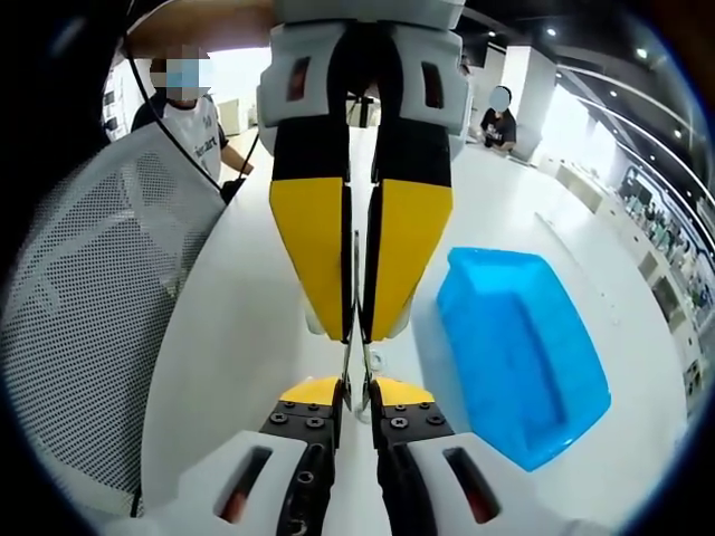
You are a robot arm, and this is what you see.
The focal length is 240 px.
Next: point column 314, row 412 or point column 231, row 133, which is closer to the camera?
point column 314, row 412

Next: point column 474, row 381 or point column 456, row 273, which is closer to the camera?
point column 474, row 381

Next: point column 470, row 344 or point column 292, row 407, which is closer to the camera?
point column 292, row 407

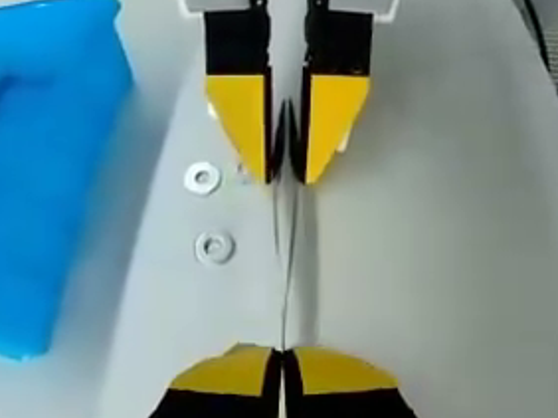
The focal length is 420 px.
Next: point column 545, row 214 or point column 483, row 26, which is closer to the camera?
point column 545, row 214

Next: point column 185, row 74 or point column 519, row 197, which is closer to the camera?
point column 519, row 197

Next: point column 4, row 147 or point column 333, row 137, which is closer to the camera?
point column 333, row 137

